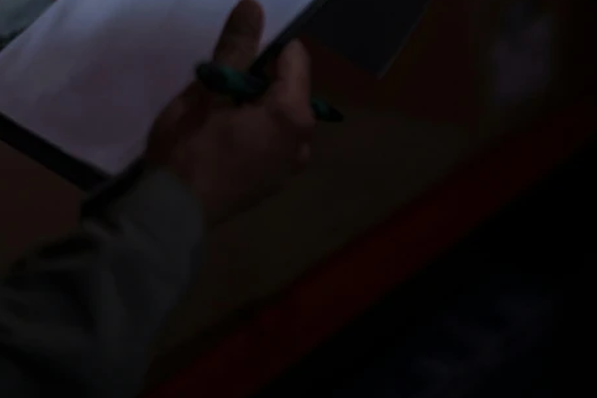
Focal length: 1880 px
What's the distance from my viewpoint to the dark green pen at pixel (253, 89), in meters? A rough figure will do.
1.15
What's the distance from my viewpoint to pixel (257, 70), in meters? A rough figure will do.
1.16
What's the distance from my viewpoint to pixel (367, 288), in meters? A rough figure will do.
2.01
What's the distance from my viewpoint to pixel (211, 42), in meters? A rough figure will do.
1.20
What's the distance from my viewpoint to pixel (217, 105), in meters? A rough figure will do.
1.15
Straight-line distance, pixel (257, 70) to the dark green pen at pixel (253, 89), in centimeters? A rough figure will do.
2
